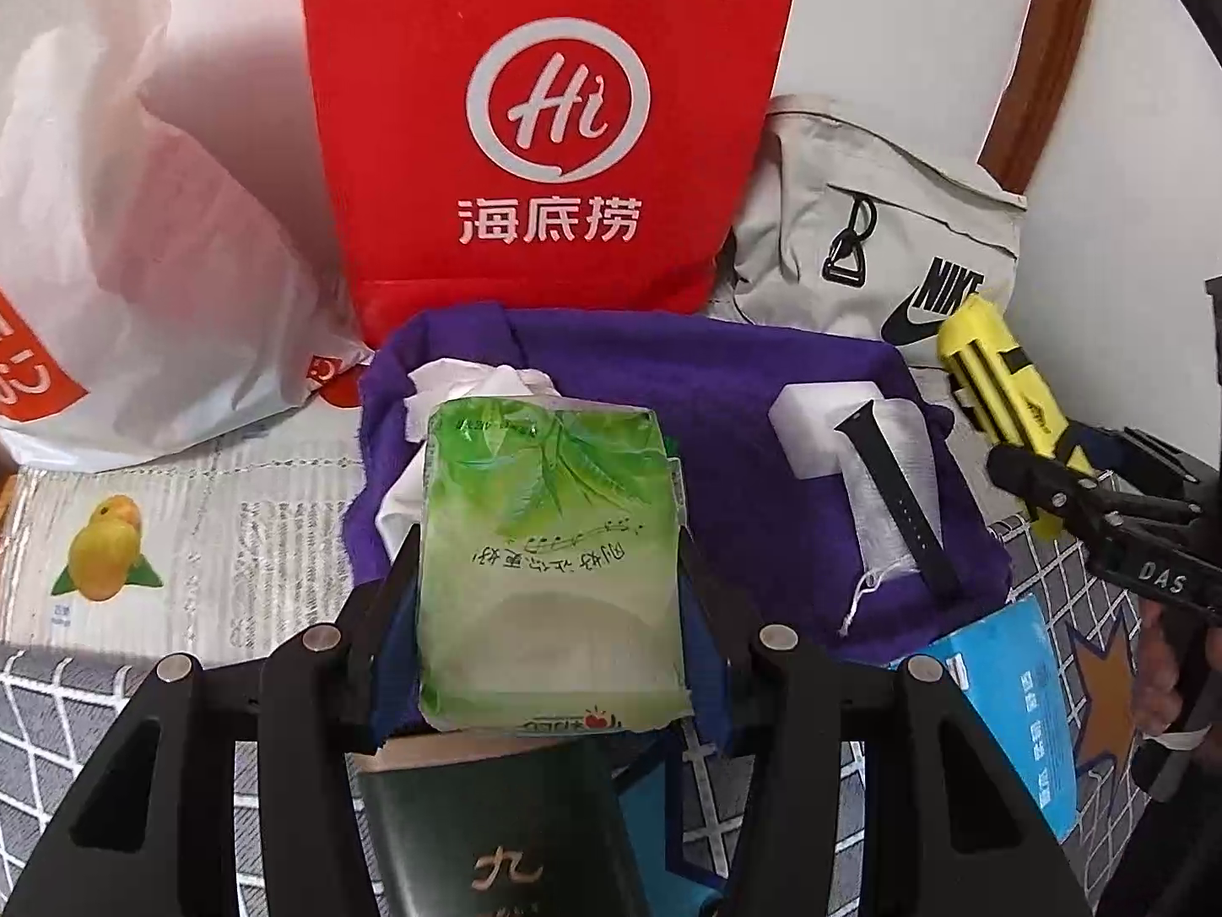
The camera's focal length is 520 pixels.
Suppose the white plastic bag at (x=118, y=309) gets bumped leftward in the photo. Does that move it toward the centre?
Answer: No.
Is the strip of image to the left of the white plastic bag at (x=118, y=309) wider than the strip to its right?
Answer: No.
